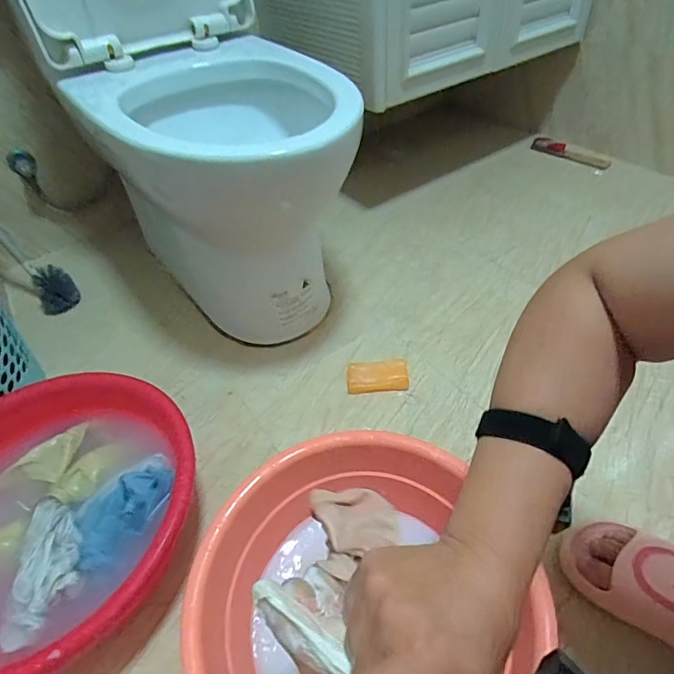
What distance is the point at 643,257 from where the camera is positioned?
28.6 cm

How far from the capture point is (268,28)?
1021mm

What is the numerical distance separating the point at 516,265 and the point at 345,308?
1.222ft

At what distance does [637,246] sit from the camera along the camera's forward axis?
29.7 cm

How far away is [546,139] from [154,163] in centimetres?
105.8

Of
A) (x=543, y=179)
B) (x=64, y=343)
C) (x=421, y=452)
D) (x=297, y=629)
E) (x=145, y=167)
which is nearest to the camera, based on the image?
(x=297, y=629)

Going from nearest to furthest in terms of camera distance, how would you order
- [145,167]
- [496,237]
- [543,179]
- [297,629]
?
[297,629]
[145,167]
[496,237]
[543,179]

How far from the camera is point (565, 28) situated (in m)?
1.04

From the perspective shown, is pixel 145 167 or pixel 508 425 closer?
pixel 508 425

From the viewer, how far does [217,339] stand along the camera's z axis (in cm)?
84.9

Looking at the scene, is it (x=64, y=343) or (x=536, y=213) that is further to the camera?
(x=536, y=213)

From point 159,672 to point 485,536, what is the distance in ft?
1.47

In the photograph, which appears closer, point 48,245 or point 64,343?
point 64,343

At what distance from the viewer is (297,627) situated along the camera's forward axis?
0.939 feet

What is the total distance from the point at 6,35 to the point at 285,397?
2.656 feet

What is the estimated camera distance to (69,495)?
56.8 cm

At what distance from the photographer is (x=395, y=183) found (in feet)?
4.53

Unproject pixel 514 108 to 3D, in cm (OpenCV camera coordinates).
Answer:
(47.0, -60.3, 120.0)

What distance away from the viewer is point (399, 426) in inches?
27.47

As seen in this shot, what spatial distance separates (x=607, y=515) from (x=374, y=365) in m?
0.39

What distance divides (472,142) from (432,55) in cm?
48.6

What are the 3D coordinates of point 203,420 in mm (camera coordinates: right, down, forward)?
(-216, 135, 731)

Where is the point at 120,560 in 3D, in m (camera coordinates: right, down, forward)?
(-0.246, 0.253, 0.515)
